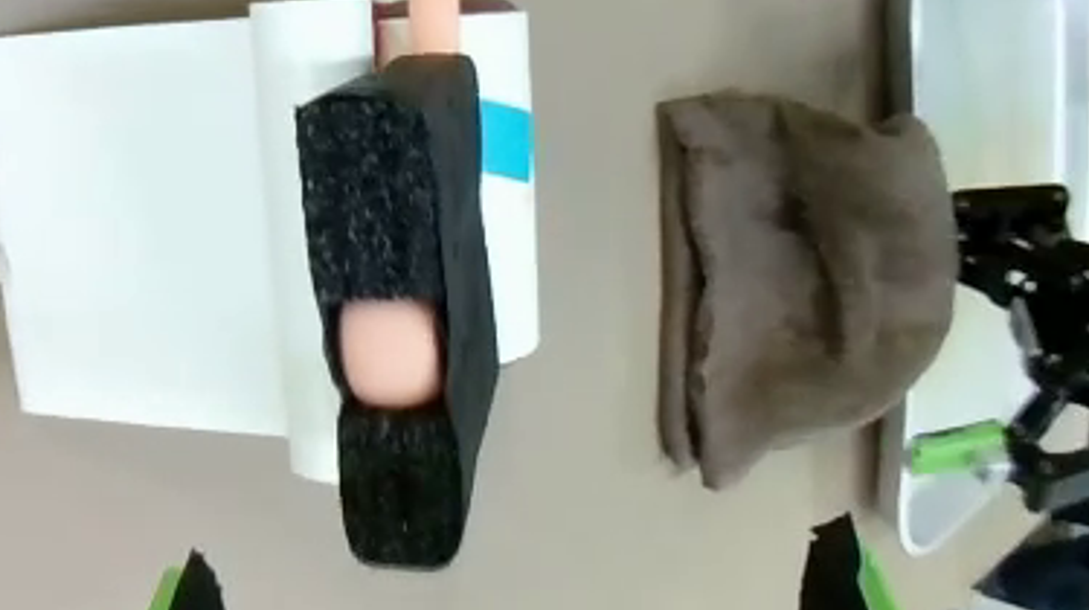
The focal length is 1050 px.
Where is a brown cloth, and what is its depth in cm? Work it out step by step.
Location: (808, 219)
Endpoints: (805, 108), (808, 436)
Size in the image = sqrt((808 - 805)^2 + (436 - 108)^2) = 328 px
Actual size ≈ 14.3 cm
Depth = focal length * actual size / size in the image = 1050 * 14.3 / 328 = 45.8 cm
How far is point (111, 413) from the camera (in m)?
0.262
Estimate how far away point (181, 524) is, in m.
0.310
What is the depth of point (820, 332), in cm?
43.9
